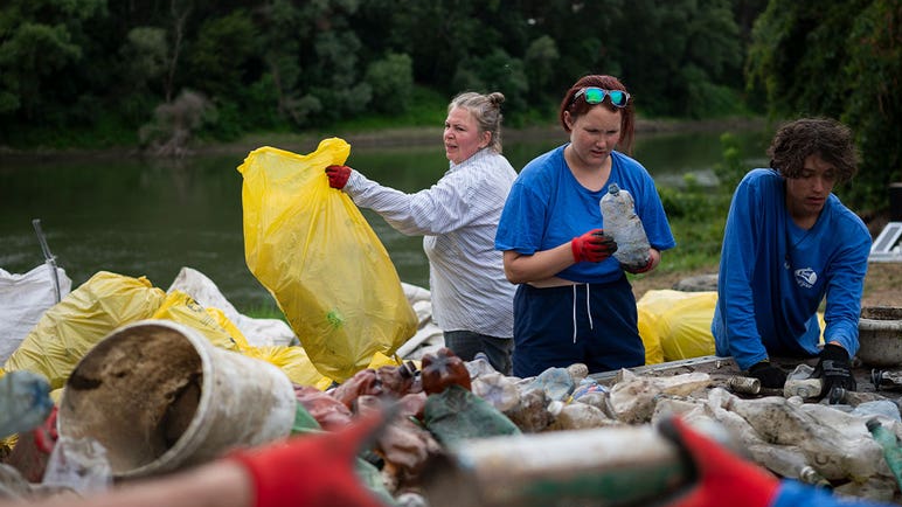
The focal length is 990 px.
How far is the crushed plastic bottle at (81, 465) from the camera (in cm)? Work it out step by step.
Endpoints: (43, 475), (112, 475)
True span ≈ 12.7 cm
Apparent span = 112 - 43 = 69 px
Depth = focal length * true span / apparent span = 990 * 12.7 / 69 = 182.2 cm
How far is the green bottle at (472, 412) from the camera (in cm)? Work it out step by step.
Endpoints: (422, 409), (521, 433)
True span ≈ 24.0 cm
Apparent span = sqrt((521 - 422)^2 + (433 - 409)^2) = 102 px
Depth = focal length * true span / apparent span = 990 * 24.0 / 102 = 232.9 cm
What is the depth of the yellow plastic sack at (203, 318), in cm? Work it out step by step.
Endpoints: (157, 308), (248, 346)
True span ≈ 41.3 cm
Apparent span = sqrt((248 - 157)^2 + (346 - 308)^2) = 99 px
Depth = focal length * true span / apparent span = 990 * 41.3 / 99 = 413.0 cm
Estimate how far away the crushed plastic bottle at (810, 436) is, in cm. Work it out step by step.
Endpoints: (727, 401), (886, 472)
True span ≈ 43.5 cm
Apparent span = sqrt((886 - 727)^2 + (472 - 401)^2) = 174 px
Depth = focal length * true span / apparent span = 990 * 43.5 / 174 = 247.5 cm
